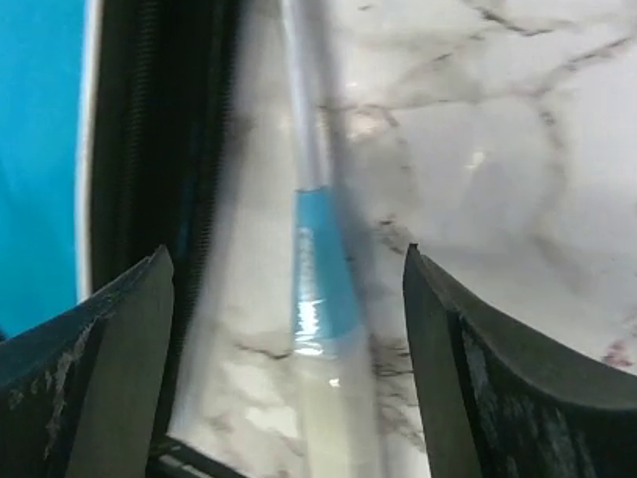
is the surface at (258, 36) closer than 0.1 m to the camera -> no
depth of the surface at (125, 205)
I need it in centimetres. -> 16.7 cm
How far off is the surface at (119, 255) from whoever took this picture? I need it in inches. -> 6.9 in
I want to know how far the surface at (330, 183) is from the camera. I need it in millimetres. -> 186 mm
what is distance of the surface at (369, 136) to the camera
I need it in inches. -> 7.0 in
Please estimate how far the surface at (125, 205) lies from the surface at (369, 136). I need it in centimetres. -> 7.1 cm
